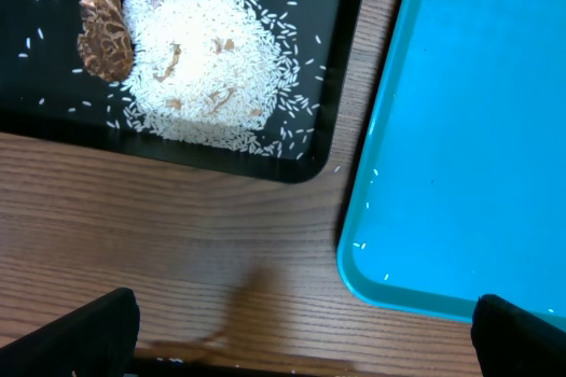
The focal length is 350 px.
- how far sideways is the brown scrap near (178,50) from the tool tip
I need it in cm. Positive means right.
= -9.1
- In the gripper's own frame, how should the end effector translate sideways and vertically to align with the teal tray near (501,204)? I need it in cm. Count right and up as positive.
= 16.5, -7.3
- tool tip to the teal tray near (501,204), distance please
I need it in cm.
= 26.0
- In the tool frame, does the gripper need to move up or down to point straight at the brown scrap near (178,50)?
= up
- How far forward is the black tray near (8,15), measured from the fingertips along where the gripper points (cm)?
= 19.8
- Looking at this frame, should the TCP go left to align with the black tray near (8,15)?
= yep
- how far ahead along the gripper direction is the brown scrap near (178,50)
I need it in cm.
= 19.3
